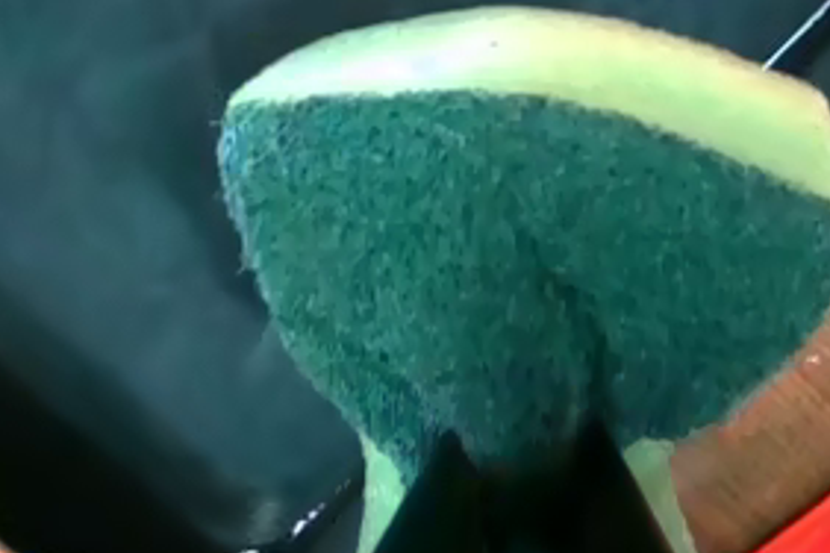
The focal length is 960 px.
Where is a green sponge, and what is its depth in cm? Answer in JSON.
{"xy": [545, 198], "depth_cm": 8.4}
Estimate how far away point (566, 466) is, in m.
0.085
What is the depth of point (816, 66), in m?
0.242
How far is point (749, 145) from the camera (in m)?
0.088
